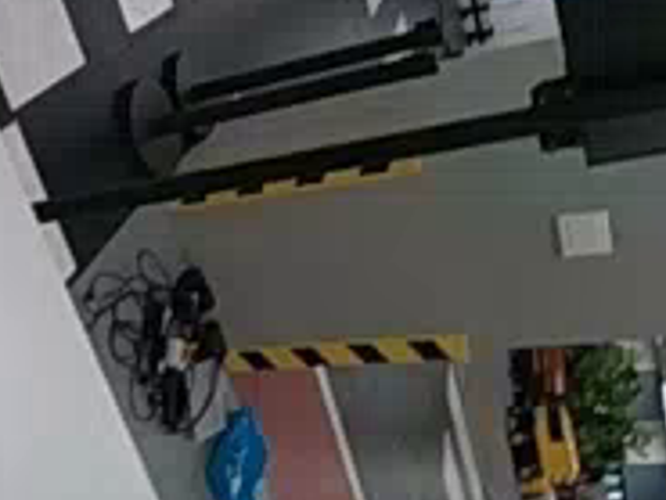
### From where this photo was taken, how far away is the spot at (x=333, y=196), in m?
2.32

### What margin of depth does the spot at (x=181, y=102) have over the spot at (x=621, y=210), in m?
0.40

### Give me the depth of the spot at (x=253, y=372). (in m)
2.97

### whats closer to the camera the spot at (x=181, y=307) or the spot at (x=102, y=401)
spot at (x=102, y=401)

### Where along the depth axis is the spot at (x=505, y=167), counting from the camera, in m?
2.19

